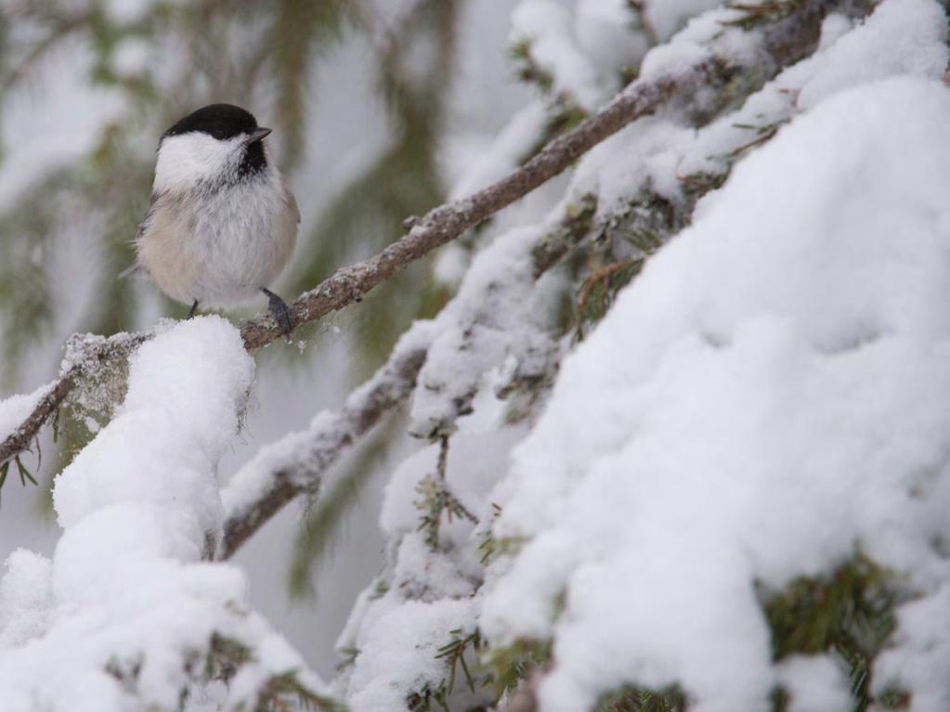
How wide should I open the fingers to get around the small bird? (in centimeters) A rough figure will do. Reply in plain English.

The real width of the small bird is roughly 5 cm.

